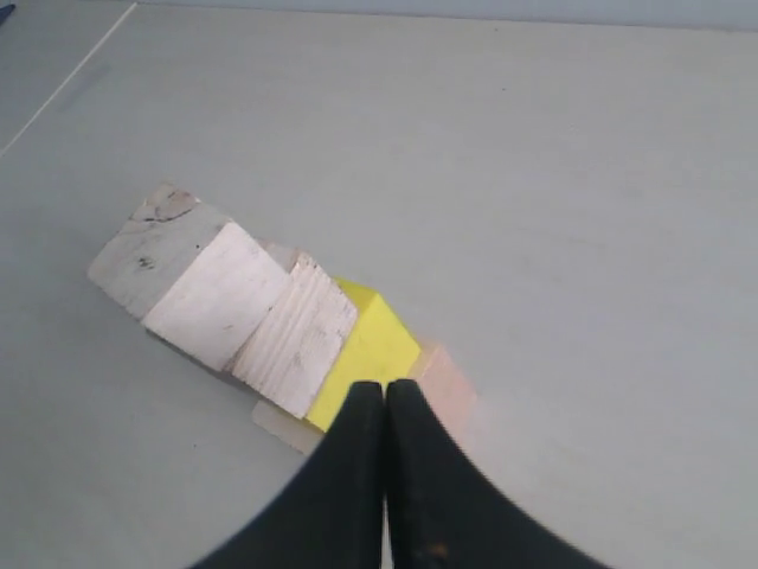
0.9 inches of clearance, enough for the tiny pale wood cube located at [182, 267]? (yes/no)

No

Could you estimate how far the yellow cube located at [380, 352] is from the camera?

10.2 inches

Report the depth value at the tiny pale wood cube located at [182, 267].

6.9 inches

